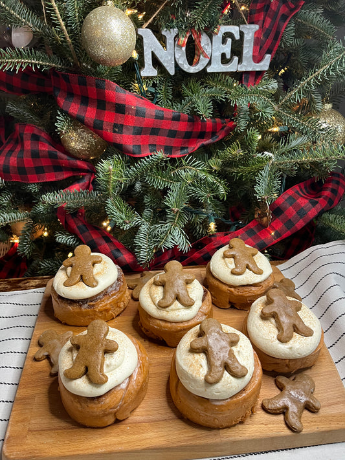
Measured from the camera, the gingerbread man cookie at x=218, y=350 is 51 cm away.
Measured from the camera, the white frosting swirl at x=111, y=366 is 51 cm away.
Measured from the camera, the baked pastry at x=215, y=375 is 49 cm away.
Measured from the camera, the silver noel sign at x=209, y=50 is 62 cm away.
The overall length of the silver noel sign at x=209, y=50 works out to 15 cm.
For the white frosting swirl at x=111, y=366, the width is 8 cm.
